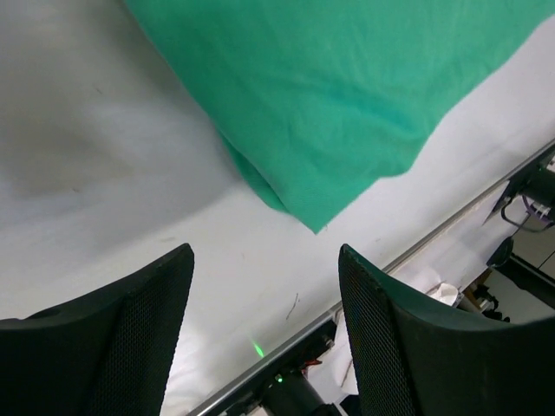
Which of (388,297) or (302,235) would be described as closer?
(388,297)

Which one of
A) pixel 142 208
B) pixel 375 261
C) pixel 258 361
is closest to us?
pixel 142 208

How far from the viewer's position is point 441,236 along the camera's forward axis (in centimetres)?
52.8

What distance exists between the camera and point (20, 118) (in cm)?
11.7

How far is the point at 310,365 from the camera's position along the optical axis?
18.54 inches

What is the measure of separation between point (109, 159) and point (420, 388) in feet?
0.456

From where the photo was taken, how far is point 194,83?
130 millimetres

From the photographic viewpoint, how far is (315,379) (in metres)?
0.568

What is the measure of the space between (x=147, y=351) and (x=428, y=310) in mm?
77

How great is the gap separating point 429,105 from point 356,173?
0.066 meters

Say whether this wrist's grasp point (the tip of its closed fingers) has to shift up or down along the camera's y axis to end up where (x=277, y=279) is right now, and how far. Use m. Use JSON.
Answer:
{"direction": "down", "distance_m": 0.043}

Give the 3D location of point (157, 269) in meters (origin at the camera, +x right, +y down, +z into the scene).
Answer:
(-0.039, 0.019, 0.112)

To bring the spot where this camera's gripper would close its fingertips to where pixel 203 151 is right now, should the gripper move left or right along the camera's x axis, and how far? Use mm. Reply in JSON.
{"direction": "left", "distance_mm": 31}

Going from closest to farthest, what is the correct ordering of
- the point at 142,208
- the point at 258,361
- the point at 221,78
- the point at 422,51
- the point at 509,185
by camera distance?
the point at 221,78, the point at 142,208, the point at 422,51, the point at 258,361, the point at 509,185

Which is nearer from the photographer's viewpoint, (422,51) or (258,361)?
(422,51)

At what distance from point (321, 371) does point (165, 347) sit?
0.504 metres

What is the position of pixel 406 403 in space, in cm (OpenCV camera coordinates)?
(2.8, 4.2, 7.3)

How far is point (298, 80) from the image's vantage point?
6.01 inches

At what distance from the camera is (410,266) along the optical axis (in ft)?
1.721

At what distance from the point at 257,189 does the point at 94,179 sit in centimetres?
8.7

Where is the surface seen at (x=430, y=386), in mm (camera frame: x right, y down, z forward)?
(28, 32, 62)

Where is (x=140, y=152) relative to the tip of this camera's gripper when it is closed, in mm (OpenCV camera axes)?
(-55, -43, 2)

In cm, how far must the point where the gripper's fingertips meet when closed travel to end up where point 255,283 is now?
13.7

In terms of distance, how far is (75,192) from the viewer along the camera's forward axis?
143 millimetres

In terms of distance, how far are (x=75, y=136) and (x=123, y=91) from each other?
25 mm

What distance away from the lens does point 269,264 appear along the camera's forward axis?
0.904 ft

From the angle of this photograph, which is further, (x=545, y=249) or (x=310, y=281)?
(x=545, y=249)
